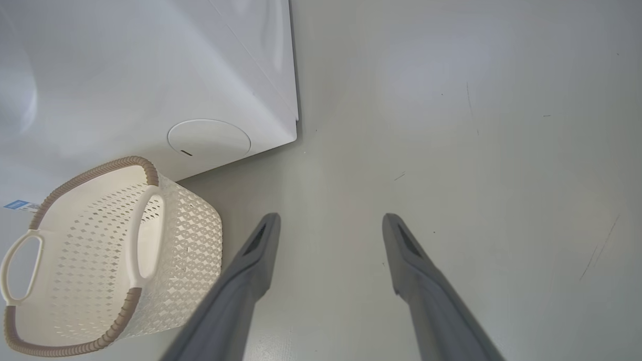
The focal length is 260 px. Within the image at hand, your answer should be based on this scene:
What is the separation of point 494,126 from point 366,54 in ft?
0.72

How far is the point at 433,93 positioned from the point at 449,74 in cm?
3.5

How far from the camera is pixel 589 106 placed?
0.26 m

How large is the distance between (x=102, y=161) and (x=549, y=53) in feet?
1.95

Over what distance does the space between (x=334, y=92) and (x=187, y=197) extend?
0.849ft

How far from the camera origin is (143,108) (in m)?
0.28

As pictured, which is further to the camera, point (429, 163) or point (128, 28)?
point (429, 163)

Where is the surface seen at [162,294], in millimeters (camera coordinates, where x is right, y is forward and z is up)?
(-165, 268, -119)

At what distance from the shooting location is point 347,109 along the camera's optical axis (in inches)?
14.93

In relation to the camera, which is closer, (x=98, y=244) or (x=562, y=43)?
(x=562, y=43)

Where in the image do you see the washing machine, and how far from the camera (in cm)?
[145, 69], 23.0 cm

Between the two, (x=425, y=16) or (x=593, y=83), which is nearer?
(x=593, y=83)

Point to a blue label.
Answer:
(15, 204)

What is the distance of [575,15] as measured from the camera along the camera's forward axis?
297 mm

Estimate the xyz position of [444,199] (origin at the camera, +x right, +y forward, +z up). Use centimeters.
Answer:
(13.6, 28.4, -2.0)

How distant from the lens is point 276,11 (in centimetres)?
42.2

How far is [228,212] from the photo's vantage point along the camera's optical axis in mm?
394

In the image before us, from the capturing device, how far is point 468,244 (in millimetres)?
259

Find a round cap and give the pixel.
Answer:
[209,137]

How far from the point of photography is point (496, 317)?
22.9cm
